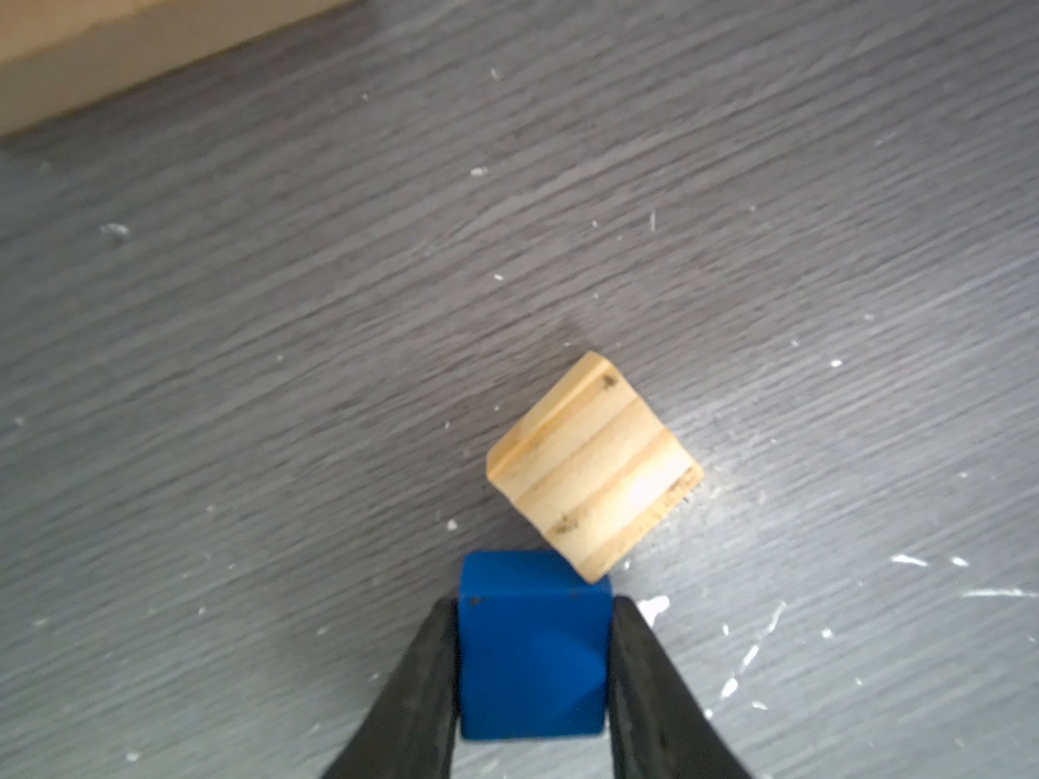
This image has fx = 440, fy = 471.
After rotating the image 180 degrees, would the plain cube at (593, 468) be shown higher than the blue square?
Answer:
No.
With scissors working down from the picture's top, which of the plain cube at (593, 468) or the blue square do they reach first?
Answer:
The plain cube.
